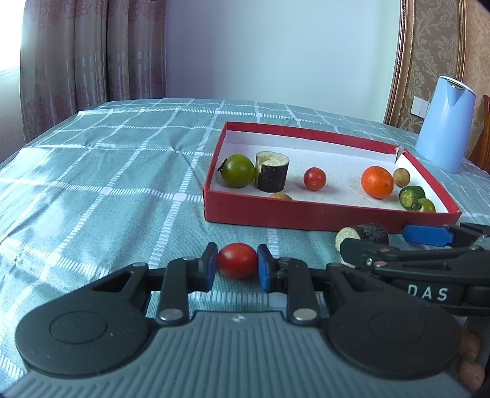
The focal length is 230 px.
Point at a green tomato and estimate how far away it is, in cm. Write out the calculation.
Location: (237, 170)
Opposite edges: (228, 157), (247, 184)
Size in pixels = √((247 - 228)² + (184 - 157)²) = 33 px
Real size ≈ 3.5 cm
Depth = focal length · real size / size in pixels = 230 · 3.5 / 33 = 24.4 cm
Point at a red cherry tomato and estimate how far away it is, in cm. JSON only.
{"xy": [237, 259], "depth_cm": 14.2}
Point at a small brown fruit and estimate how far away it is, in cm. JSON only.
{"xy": [400, 176], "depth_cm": 27.6}
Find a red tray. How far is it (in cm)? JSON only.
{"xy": [232, 209], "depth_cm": 19.1}
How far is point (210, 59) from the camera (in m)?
1.085
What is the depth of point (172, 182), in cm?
25.1
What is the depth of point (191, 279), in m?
0.098
